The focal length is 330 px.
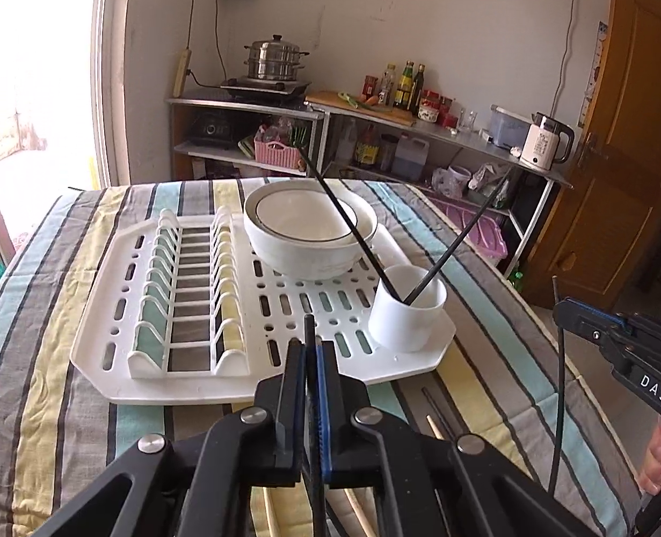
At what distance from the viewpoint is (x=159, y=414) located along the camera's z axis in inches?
9.06

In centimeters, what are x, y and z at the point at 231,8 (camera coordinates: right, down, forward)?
(-51.4, -141.1, 132.0)

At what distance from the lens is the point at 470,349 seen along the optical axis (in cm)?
35.6

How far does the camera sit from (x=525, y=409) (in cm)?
29.3

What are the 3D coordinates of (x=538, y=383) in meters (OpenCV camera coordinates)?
(0.252, 0.138, 0.324)

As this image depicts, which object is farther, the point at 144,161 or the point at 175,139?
the point at 175,139

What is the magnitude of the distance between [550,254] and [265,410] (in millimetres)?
1776

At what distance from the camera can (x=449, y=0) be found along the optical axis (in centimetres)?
115.3

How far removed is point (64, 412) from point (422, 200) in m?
0.683

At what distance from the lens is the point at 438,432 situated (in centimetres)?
26.3

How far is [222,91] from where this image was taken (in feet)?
4.510

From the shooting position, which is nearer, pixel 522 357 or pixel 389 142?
pixel 522 357

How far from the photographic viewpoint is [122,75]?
0.928 m

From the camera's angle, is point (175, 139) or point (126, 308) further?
point (175, 139)

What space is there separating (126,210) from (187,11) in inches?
49.67

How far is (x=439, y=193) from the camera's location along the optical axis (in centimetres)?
157.9

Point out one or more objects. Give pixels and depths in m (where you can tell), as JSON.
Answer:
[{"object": "cutting board", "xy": [387, 114], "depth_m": 1.196}, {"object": "steel steamer pot", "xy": [275, 60], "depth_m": 1.239}, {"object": "white kettle", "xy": [545, 146], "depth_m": 1.080}, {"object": "metal shelf", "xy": [247, 104], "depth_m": 1.201}, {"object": "wooden door", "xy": [639, 131]}, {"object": "pink basket", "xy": [273, 150], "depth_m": 1.341}]

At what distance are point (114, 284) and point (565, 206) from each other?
1.700 meters
